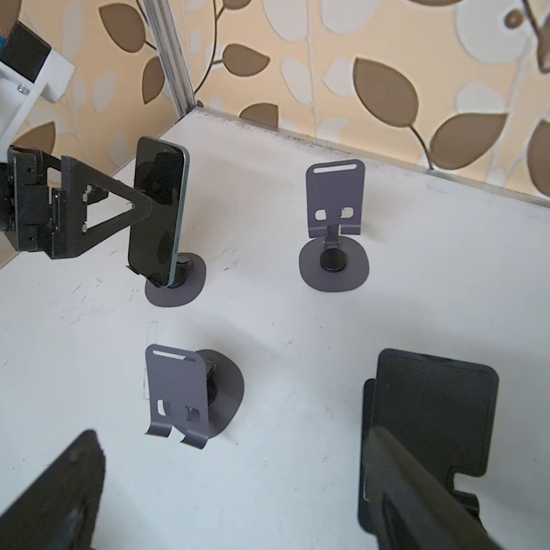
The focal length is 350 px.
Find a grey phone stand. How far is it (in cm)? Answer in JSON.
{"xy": [196, 383], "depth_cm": 29.5}
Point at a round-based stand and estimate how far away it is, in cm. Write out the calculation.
Pixel: (332, 271)
Edge pixels: (299, 266), (368, 262)
Span in the image = √((368 − 299)² + (266 − 262)²) = 69 px
Actual span ≈ 8.2 cm
Distance from the camera = focal length × actual span ÷ span in the image = 350 × 8.2 ÷ 69 = 41.6 cm
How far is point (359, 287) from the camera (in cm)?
40.4
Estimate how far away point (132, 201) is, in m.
0.286
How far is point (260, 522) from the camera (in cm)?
28.8
